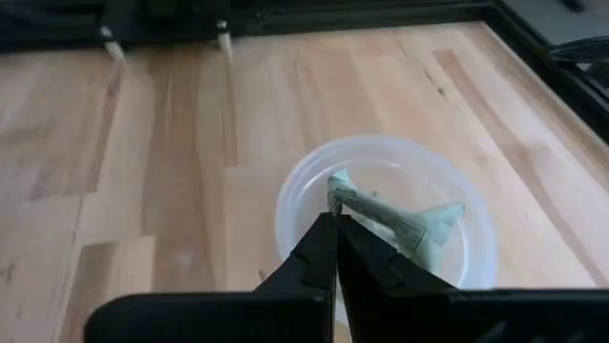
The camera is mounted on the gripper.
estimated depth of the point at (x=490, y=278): 18.2 centimeters
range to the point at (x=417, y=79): 29.9 centimeters
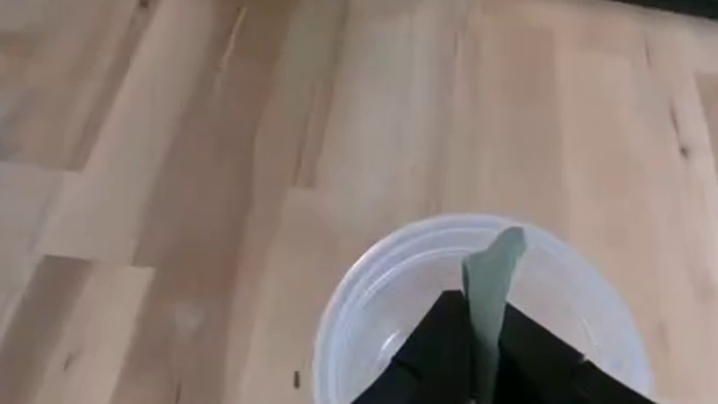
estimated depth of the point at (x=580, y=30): 31.3 centimeters
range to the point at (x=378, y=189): 25.0 centimeters
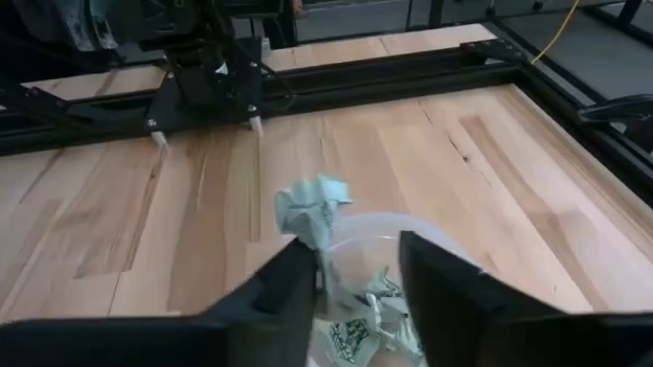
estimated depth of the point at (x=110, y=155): 36.3 centimeters
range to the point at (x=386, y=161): 32.1 centimeters
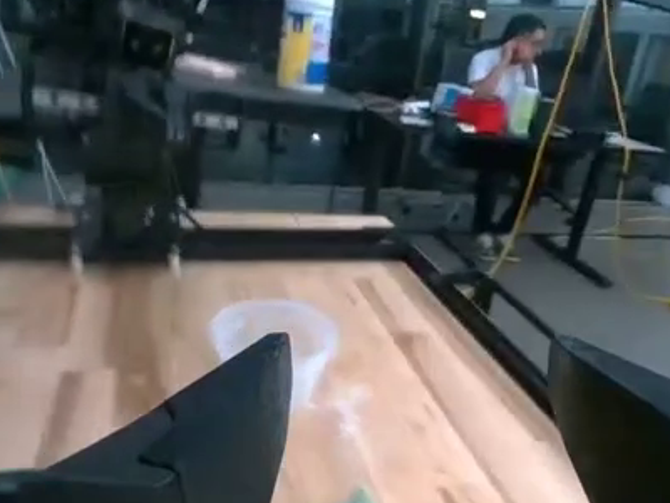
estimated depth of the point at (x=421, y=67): 343.6 centimeters
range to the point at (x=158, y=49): 50.8 centimeters
